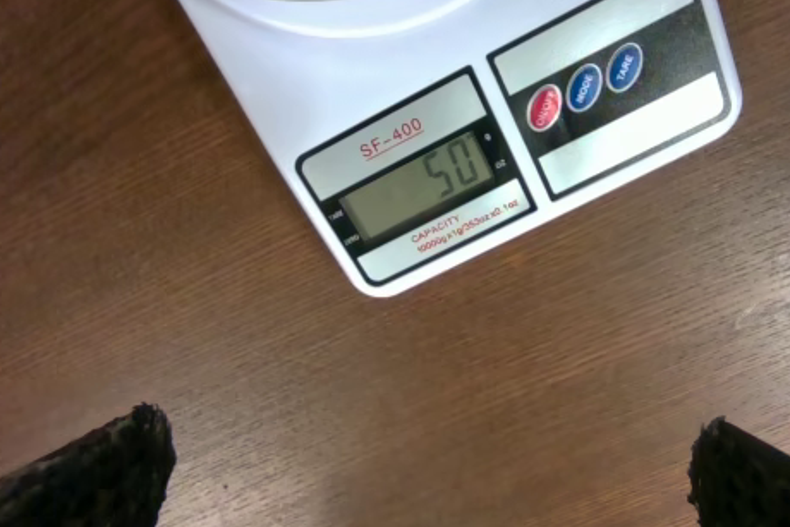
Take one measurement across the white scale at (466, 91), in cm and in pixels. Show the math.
Actual span ≈ 16.5 cm
Opposite edges: (249, 118), (735, 118)
Apparent span = 735 - 249 = 486 px
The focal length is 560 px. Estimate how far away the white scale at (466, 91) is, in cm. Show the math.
Depth = focal length * actual span / apparent span = 560 * 16.5 / 486 = 19.0 cm
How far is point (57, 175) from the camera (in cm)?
21.6
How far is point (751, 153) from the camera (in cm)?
20.9
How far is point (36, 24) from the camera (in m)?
0.201
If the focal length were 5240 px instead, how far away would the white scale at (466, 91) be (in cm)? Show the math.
Depth = focal length * actual span / apparent span = 5240 * 16.5 / 486 = 177.9 cm
